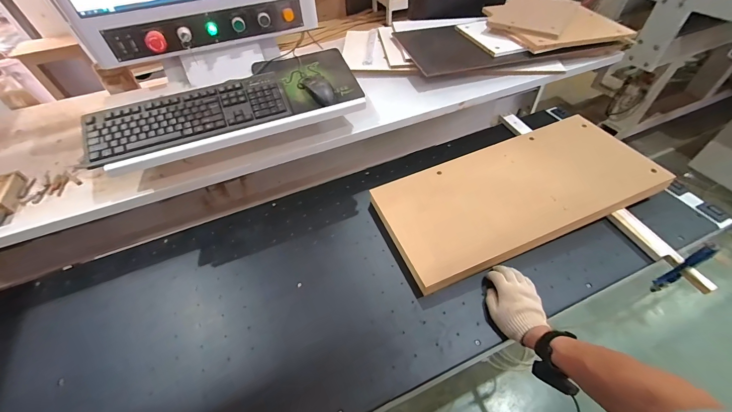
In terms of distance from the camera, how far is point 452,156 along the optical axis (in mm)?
1009

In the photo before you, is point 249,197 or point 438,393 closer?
point 249,197

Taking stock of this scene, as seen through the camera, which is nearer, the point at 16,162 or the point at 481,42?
the point at 16,162

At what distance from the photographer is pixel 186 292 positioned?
72.9cm

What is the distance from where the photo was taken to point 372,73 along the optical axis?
989 millimetres

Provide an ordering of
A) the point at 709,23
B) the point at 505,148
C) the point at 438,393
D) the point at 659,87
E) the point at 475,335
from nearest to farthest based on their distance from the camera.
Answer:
the point at 475,335, the point at 505,148, the point at 438,393, the point at 709,23, the point at 659,87

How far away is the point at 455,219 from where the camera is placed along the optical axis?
0.81 meters

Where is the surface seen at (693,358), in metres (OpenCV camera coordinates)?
(1.607, 0.752, 1.513)

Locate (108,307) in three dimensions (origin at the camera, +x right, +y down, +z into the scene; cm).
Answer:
(-60.6, 23.9, 72.5)

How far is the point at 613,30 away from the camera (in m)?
1.02

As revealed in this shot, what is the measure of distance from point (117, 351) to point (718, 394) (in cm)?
243.5

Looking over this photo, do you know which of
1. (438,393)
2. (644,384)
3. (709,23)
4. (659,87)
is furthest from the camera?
(659,87)

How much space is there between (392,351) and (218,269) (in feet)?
1.53

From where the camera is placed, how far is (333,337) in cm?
67.2

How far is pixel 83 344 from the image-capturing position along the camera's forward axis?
670mm

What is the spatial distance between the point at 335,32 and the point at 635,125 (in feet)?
7.03

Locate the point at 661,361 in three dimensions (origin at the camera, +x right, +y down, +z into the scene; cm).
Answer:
(148.6, 77.9, 154.6)

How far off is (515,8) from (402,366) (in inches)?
46.71

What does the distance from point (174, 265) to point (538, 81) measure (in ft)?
3.94

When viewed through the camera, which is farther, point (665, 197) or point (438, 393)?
point (438, 393)

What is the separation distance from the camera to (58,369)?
0.63m

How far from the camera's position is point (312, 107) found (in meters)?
0.76

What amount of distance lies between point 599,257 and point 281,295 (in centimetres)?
76.1
